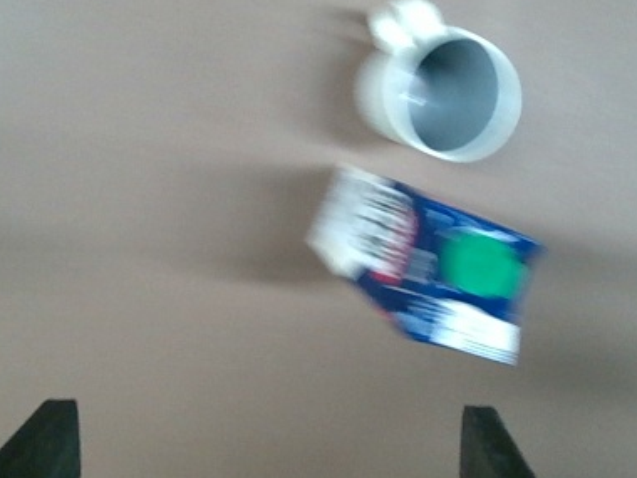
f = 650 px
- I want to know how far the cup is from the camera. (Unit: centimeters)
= 51.0
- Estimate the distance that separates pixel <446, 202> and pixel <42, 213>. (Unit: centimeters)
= 31.2
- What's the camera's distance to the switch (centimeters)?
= switch not visible
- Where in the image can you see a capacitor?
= capacitor not found
